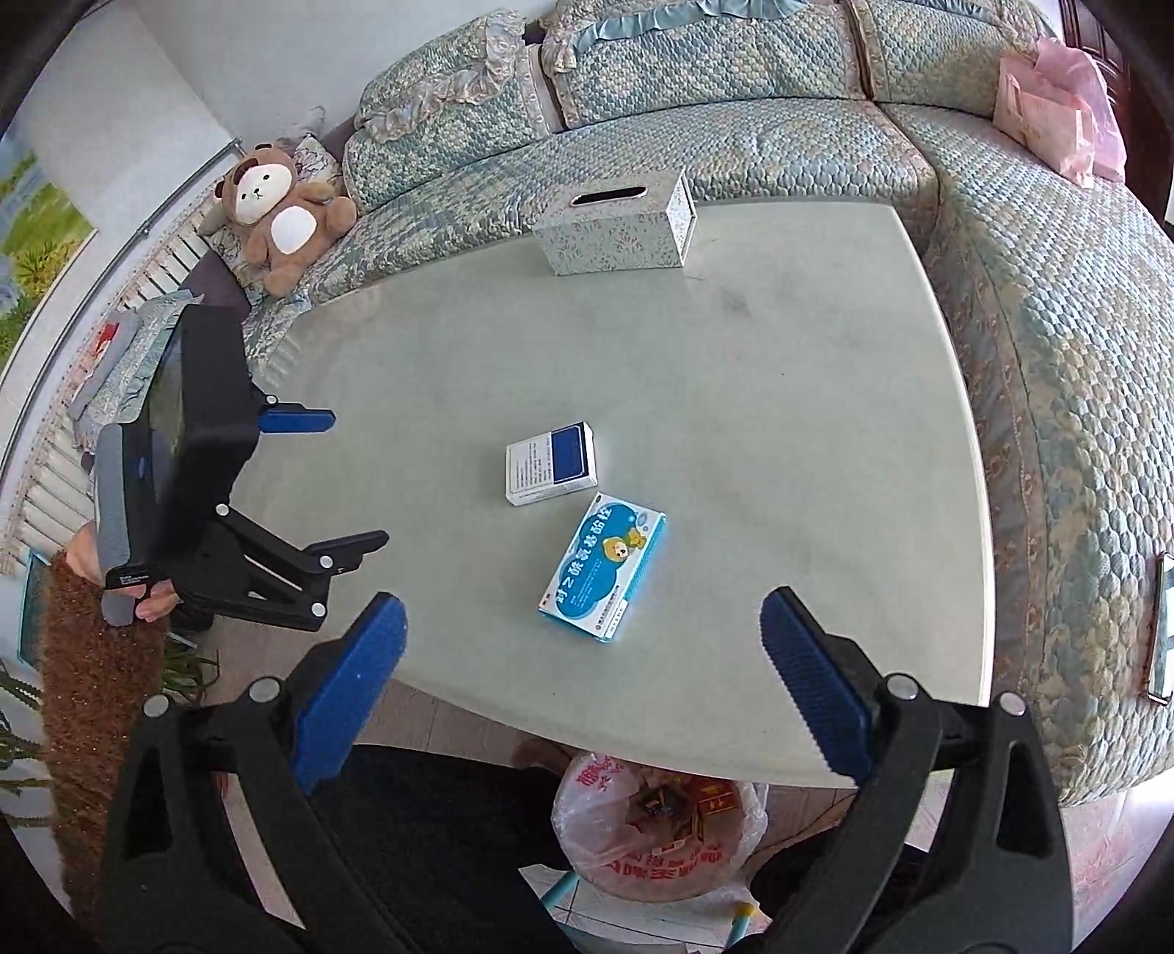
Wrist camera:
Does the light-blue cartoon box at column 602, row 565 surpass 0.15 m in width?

No

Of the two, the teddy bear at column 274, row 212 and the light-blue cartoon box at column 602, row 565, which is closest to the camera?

light-blue cartoon box

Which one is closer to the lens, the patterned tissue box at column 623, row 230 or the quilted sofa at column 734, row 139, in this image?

patterned tissue box

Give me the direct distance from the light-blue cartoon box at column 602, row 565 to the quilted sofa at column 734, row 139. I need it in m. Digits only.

0.973

